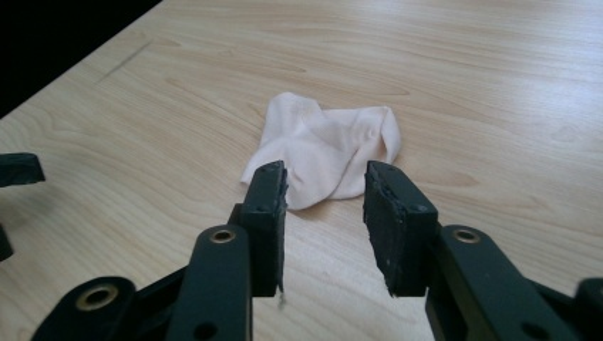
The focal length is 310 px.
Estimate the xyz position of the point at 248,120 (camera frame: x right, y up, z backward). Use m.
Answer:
(-0.046, 0.043, -0.268)

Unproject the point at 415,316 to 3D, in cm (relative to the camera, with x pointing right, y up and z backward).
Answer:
(5.9, -7.4, -15.7)

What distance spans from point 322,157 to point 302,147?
1.7 centimetres

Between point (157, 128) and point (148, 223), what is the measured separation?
0.10 meters

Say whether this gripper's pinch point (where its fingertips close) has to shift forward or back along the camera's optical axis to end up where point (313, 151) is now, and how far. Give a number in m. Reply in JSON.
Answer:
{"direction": "forward", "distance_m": 0.102}

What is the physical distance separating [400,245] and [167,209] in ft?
0.65

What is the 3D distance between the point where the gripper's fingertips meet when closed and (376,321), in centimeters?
9.1

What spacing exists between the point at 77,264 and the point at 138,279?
0.180ft

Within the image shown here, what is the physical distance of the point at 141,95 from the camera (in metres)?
0.33

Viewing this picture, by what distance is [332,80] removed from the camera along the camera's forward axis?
276 mm

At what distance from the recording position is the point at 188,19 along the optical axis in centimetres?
40.6

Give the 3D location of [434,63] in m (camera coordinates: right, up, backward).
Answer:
(0.114, 0.091, -0.262)

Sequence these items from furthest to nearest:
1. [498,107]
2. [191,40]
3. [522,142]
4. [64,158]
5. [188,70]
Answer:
[191,40]
[188,70]
[64,158]
[498,107]
[522,142]

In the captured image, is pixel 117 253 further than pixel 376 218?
Yes

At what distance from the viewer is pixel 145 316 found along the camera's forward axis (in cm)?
6.1

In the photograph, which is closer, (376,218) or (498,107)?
(376,218)

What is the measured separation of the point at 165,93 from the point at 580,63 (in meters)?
0.36

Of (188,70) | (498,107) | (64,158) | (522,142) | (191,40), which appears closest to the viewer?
(522,142)

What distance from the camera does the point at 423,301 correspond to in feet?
0.52

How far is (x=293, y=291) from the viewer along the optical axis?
0.18 meters

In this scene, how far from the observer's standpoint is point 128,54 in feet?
1.26

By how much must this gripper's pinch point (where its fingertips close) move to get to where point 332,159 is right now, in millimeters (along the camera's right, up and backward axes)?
(12, 13, -96)

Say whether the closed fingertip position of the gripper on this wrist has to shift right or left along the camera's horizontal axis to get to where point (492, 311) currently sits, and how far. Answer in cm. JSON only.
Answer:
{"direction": "right", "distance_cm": 2.3}

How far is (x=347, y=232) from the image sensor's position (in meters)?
0.19

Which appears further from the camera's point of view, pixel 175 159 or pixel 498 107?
pixel 175 159

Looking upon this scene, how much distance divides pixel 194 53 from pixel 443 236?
35.4cm

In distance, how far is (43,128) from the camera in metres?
0.33
